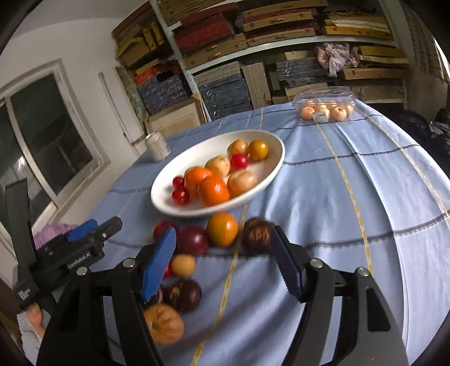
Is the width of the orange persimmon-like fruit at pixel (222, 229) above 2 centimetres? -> Yes.
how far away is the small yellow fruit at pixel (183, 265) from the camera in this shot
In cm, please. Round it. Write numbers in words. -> Eighteen centimetres.
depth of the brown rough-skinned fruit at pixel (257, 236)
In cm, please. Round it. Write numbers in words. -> Eighteen centimetres.
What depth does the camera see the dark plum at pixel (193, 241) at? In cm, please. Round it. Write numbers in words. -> Nineteen centimetres.
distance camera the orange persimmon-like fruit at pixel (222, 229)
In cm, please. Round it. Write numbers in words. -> Nineteen centimetres.
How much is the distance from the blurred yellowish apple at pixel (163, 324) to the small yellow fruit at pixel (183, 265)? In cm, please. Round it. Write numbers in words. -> Eight centimetres.
